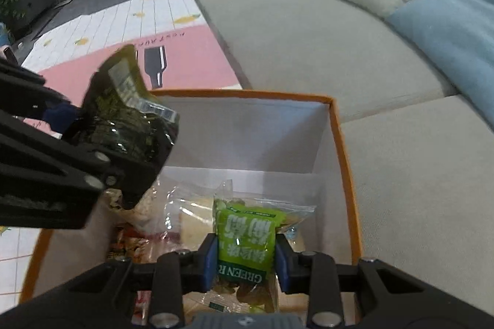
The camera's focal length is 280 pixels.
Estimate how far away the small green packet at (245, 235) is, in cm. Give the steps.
True span ~ 3.8 cm
Edge pixels: (237, 281), (251, 207)
Apparent span = sqrt((251 - 237)**2 + (281 - 207)**2) = 75 px
Depth = focal length * true span / apparent span = 280 * 3.8 / 75 = 14.2 cm
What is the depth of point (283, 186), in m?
0.306
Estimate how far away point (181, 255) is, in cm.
9.8
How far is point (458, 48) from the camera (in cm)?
39.1
